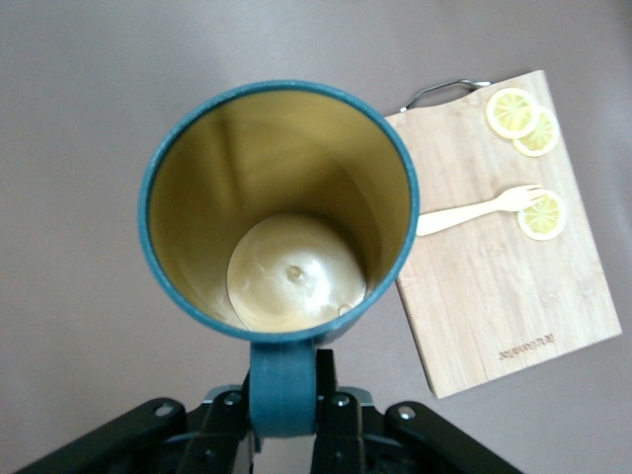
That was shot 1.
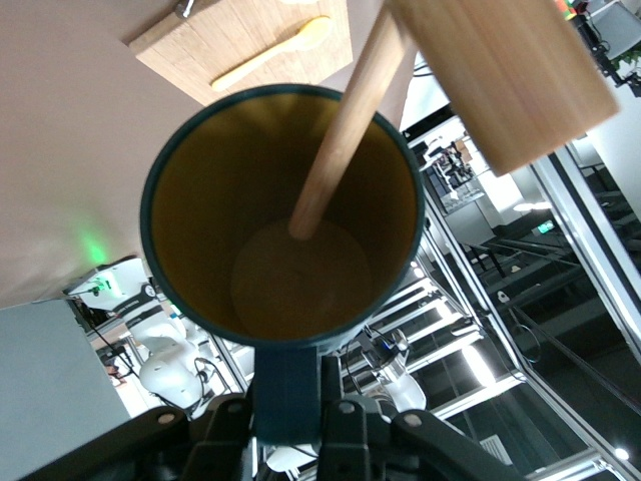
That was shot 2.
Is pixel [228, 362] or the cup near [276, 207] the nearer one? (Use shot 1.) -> Going with the cup near [276, 207].
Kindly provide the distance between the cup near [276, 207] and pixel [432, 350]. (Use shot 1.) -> It's about 33 cm.
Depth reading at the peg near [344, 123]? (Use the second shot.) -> The peg near [344, 123] sits about 11 cm away.
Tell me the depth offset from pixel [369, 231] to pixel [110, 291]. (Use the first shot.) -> Roughly 26 cm farther from the camera.
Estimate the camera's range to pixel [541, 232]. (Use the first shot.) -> 44 cm from the camera.
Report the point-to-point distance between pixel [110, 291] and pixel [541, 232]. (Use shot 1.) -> ~50 cm
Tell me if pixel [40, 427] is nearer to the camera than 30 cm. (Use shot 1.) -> No.
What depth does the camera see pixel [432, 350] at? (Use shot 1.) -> Approximately 44 cm.
